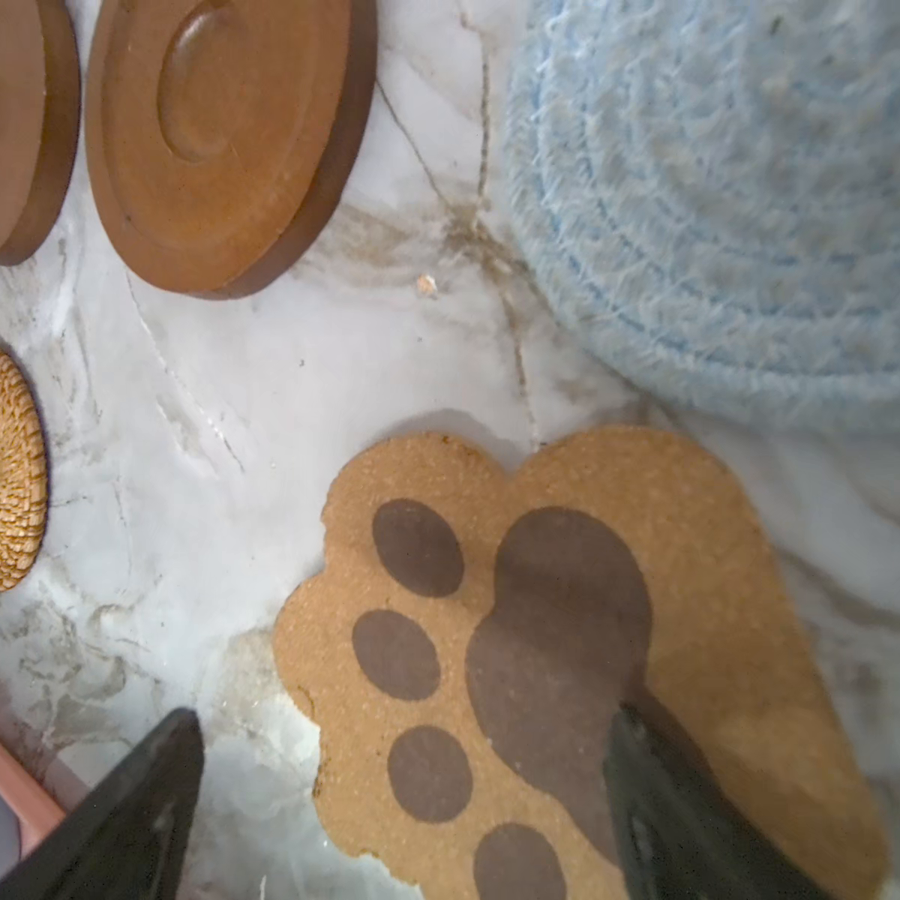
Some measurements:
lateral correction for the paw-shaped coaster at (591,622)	right
